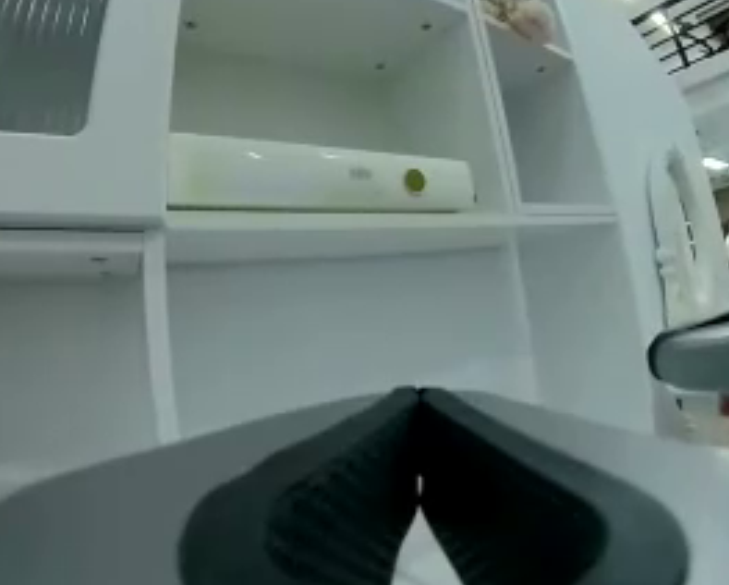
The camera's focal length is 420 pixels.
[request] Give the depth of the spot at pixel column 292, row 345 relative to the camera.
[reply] Its depth is about 57.9 cm.
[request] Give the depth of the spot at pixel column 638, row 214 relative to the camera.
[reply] Its depth is about 119.8 cm.
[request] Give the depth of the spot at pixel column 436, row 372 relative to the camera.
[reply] Its depth is about 70.2 cm.
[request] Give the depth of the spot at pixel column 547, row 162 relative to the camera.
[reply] Its depth is about 71.8 cm.
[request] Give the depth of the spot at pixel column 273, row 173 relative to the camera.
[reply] Its depth is about 33.5 cm.
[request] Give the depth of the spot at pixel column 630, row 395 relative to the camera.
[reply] Its depth is about 66.2 cm.
